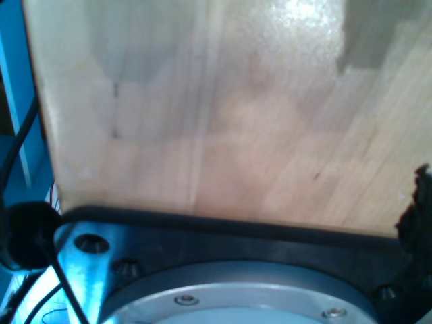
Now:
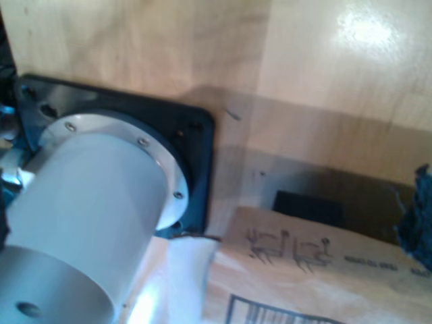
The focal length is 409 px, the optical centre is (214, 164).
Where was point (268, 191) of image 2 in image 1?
out of view
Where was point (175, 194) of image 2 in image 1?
out of view
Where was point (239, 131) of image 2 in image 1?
out of view
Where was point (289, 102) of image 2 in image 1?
out of view
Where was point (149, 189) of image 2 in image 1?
out of view
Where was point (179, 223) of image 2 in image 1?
out of view
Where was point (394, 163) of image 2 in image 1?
out of view
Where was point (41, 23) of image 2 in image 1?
[151, 117]
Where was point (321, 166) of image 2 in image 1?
out of view
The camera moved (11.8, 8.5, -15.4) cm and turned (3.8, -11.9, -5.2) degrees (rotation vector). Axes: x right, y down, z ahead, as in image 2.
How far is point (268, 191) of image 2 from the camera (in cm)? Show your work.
Same point in image 1: out of view, so can't triangulate
Estimated depth ≈ 31.6 cm
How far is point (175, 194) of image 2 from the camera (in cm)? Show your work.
Same point in image 1: out of view, so can't triangulate
Estimated depth ≈ 31.9 cm
